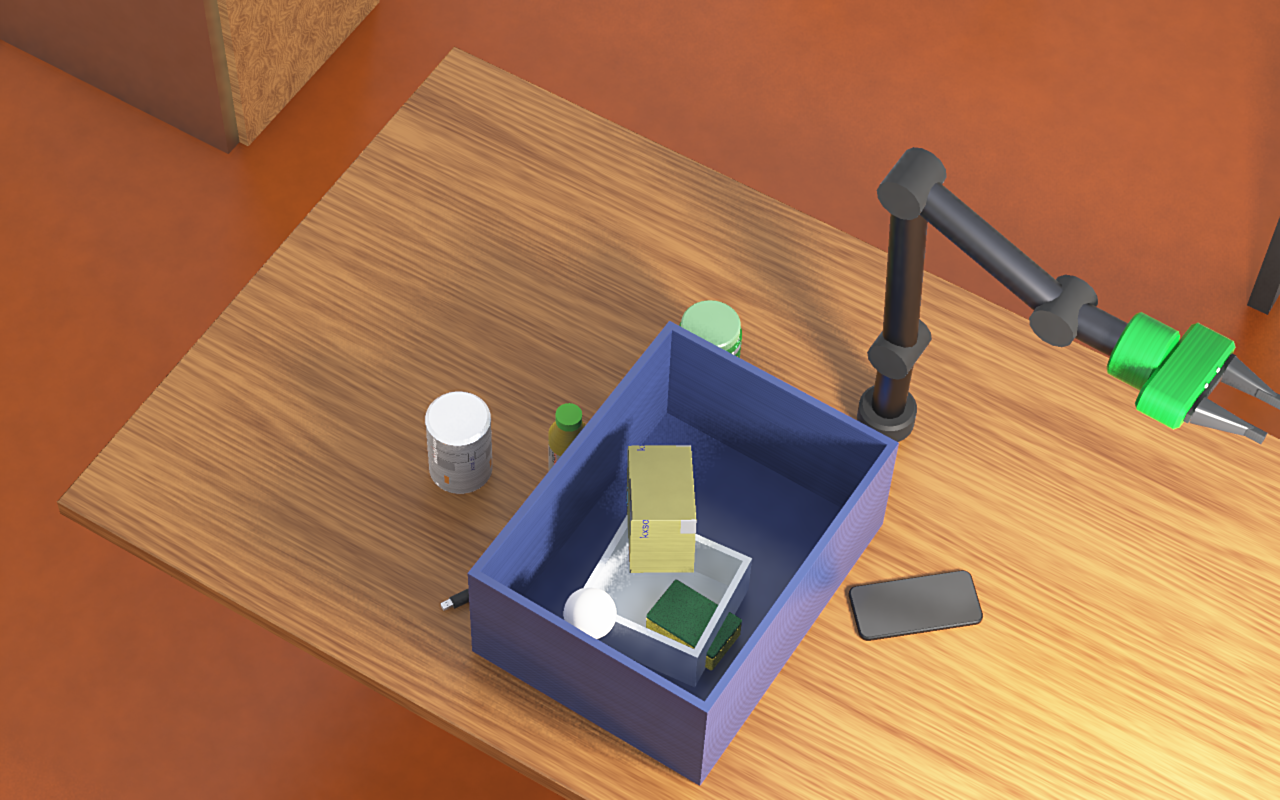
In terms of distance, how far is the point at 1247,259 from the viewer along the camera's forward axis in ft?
13.31

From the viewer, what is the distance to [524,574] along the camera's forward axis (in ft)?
9.35

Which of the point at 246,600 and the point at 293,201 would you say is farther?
the point at 293,201

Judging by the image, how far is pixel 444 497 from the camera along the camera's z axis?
9.718ft

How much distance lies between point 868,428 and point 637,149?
0.62m

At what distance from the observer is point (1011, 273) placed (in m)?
2.68

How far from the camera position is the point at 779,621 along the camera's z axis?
2716 mm

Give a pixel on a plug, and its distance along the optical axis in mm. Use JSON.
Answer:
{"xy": [456, 600], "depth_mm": 2871}

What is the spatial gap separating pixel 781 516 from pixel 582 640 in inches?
15.10

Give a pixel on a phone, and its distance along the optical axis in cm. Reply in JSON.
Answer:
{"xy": [915, 605], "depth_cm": 288.7}

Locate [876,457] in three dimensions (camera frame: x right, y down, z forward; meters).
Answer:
(0.264, 0.064, 2.846)

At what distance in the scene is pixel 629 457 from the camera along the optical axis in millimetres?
2822

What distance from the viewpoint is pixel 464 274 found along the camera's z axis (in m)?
3.15

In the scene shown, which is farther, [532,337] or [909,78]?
[909,78]

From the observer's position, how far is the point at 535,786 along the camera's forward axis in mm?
3504

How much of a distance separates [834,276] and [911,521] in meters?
0.36

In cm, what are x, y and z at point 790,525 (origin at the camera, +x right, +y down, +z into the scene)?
(17.4, 14.5, 294.9)

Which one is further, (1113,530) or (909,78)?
(909,78)

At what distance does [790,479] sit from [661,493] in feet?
0.84
